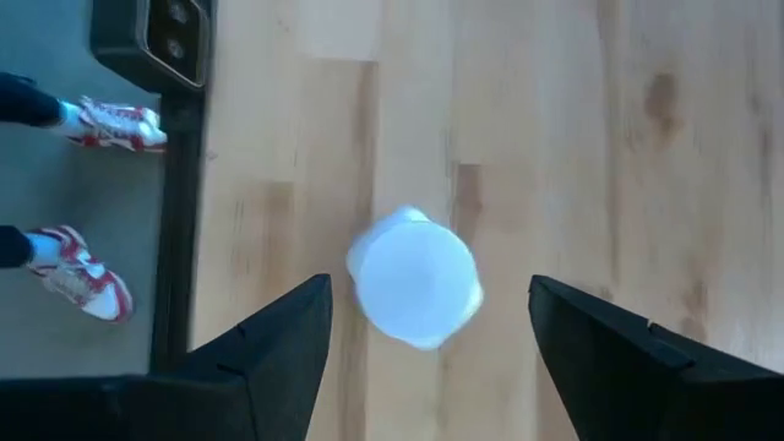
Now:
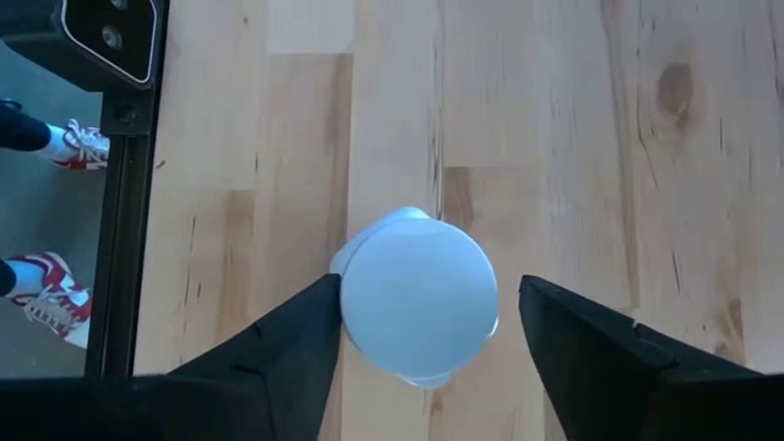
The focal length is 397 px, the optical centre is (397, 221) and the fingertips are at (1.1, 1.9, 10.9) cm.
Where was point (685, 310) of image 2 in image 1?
[658, 290]
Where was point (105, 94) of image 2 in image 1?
[164, 96]
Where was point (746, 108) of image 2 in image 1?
[722, 115]
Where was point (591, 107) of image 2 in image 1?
[585, 110]
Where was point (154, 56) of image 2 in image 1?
[206, 61]
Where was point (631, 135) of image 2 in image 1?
[619, 135]
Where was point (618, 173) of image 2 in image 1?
[606, 170]
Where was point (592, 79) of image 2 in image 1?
[587, 84]
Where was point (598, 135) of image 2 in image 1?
[591, 136]
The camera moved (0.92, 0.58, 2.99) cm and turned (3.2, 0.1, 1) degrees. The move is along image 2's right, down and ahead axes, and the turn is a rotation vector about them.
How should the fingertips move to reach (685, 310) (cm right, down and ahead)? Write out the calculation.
Same point in image 1: (658, 290)
Lens distortion: small
Corrected for the turn = (658, 290) rotated by (-3.2, -0.1, -1) degrees = (661, 308)
Parallax in x = 661 - 685 = -24 px
Pixels from centre = 661 - 397 = 264 px
Depth = (focal length · move right - pixels from centre · move ahead) / parallax = (397 · 0.92 - 264 · 2.99) / (-24) = (365.24 - 789.36) / (-24) = -424.12 / (-24) = 17.7 cm
Right of the camera ≈ 13.0 cm
Down from the camera ≈ 4.0 cm
From the fingertips = (right, down, depth) - fingertips = (13.0, 4.0, 17.7) - (1.1, 1.9, 10.9) = (11.9, 2.1, 6.8) cm
Would the fingertips close on that exact spot? no
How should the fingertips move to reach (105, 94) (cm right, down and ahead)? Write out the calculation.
Same point in image 1: (164, 96)
Lens distortion: small
Corrected for the turn = (164, 96) rotated by (-3.2, -0.1, -1) degrees = (165, 124)
Parallax in x = 165 - 105 = 60 px
Pixels from centre = 165 - 397 = -232 px
Depth = (focal length · move right - pixels from centre · move ahead) / parallax = (397 · 0.92 - (-232) · 2.99) / 60 = (365.24 - (-693.68)) / 60 = 1058.92 / 60 = 17.6 cm
Right of the camera ≈ -13.1 cm
Down from the camera ≈ -5.7 cm
From the fingertips = (right, down, depth) - fingertips = (-13.1, -5.7, 17.6) - (1.1, 1.9, 10.9) = (-14.2, -7.6, 6.7) cm
Would the fingertips close on that exact spot? no
